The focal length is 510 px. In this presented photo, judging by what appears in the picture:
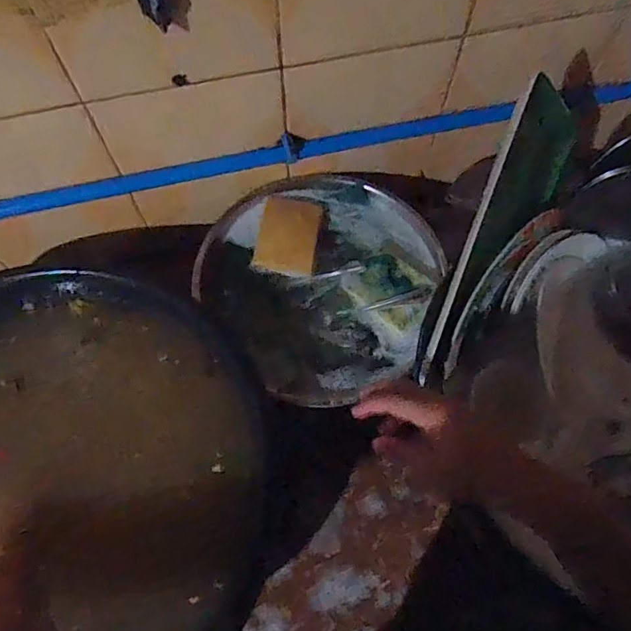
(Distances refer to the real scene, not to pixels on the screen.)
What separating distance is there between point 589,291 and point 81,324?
1.902ft

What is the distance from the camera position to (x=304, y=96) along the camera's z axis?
562 mm

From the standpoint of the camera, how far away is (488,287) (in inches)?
21.41

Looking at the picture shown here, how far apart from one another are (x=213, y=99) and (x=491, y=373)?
41.2 centimetres

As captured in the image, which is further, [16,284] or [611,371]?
[16,284]

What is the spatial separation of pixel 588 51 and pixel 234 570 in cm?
69.4

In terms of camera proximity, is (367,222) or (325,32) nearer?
(325,32)

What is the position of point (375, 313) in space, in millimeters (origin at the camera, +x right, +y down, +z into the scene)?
(73, -2, 620)

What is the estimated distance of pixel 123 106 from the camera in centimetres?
52.4

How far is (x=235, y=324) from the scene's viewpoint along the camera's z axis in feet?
1.97

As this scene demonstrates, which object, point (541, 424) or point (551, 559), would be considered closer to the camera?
point (551, 559)

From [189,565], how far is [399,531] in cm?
24.8

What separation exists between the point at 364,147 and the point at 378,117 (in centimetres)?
4.2

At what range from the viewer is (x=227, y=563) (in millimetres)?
490

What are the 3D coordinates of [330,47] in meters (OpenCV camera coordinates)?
(0.015, -0.279, 0.530)

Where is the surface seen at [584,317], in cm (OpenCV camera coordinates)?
(29.6, 0.2, 55.7)

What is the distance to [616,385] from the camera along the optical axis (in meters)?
0.54

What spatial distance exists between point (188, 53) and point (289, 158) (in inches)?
6.70

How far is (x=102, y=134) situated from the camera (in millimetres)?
542

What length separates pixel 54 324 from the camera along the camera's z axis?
1.963 ft

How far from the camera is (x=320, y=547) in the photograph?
1.925ft

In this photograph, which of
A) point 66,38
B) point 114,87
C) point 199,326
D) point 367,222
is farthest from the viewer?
point 367,222

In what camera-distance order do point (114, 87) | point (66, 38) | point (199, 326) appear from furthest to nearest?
point (199, 326), point (114, 87), point (66, 38)
